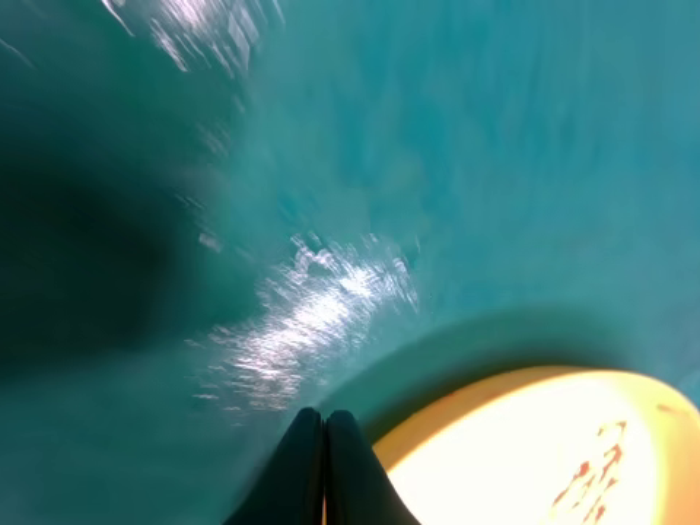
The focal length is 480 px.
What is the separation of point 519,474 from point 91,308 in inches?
5.57

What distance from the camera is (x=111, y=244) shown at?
9.3cm

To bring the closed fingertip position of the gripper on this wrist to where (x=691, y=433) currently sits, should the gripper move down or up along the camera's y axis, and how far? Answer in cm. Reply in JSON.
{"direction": "down", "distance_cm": 2.8}

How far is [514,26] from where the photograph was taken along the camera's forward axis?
0.372ft

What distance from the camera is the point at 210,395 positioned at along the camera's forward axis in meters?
0.11

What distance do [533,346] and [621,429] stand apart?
0.05 m

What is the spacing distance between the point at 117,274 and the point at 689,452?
206 millimetres

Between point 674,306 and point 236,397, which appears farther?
point 674,306

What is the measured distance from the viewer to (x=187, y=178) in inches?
3.72

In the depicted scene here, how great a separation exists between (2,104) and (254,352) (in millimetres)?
72

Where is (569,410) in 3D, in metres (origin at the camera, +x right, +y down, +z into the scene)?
(0.072, 0.048, 0.158)

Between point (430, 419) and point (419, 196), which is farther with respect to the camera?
point (430, 419)

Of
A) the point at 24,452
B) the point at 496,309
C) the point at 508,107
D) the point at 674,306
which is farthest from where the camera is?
the point at 674,306

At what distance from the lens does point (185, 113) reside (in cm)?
9.0

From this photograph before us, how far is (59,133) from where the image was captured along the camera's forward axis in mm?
83

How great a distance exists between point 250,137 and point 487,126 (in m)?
0.06

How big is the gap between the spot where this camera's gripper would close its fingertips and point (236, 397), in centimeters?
3.2

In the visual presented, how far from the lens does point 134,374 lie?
10.4 centimetres

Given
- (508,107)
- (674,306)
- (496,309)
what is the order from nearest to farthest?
(508,107) < (496,309) < (674,306)

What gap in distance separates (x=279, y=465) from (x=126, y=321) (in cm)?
5.2

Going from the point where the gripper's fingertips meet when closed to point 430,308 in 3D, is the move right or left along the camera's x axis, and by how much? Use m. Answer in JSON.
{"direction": "right", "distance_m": 0.028}

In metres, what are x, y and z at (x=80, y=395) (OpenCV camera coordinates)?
(-0.059, 0.029, 0.101)

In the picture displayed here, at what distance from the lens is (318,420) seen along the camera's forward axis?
0.09 meters

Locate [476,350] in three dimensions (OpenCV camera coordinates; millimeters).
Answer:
(38, 27, 147)

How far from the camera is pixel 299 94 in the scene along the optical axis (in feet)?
0.32

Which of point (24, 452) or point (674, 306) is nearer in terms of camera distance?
point (24, 452)

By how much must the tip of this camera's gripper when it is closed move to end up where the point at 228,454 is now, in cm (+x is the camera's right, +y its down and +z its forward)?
(-2.6, 1.6, 2.8)
